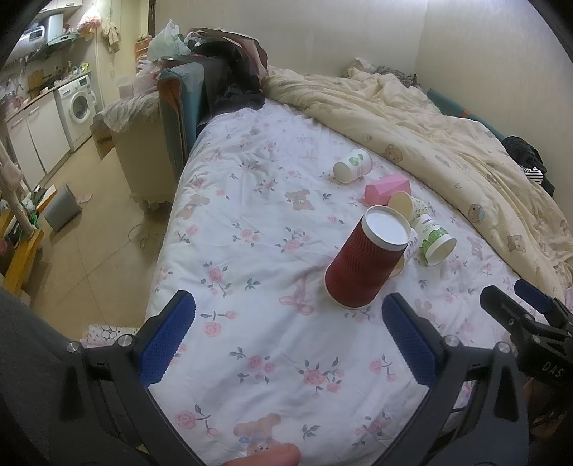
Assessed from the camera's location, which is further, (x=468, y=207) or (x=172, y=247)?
(x=468, y=207)

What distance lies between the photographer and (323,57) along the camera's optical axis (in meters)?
1.208

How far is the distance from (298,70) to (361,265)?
1541 mm

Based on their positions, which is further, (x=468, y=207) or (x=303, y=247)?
(x=468, y=207)

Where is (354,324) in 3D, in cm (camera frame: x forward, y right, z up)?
(26.2, 8.7, -12.3)

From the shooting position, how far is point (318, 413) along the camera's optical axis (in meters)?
0.172

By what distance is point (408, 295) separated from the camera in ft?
0.968

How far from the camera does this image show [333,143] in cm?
59.8

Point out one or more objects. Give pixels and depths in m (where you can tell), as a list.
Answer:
- green-leaf cup (353, 165): 0.446 m
- sofa (178, 107): 0.409 m
- green-label cup (434, 238): 0.321 m
- dark red ribbed paper cup (365, 265): 0.228 m
- washing machine (81, 104)

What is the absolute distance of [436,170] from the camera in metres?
0.465

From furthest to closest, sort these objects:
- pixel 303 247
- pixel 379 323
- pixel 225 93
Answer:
pixel 225 93 > pixel 303 247 > pixel 379 323

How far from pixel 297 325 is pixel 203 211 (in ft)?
0.739

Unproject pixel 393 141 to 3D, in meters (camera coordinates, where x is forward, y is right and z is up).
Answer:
(0.537, 0.297, 0.250)

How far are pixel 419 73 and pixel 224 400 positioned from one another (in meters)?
2.052

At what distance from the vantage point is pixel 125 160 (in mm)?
691

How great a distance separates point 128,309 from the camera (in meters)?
0.654

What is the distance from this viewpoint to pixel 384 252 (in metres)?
0.208

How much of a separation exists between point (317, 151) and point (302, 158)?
62 millimetres
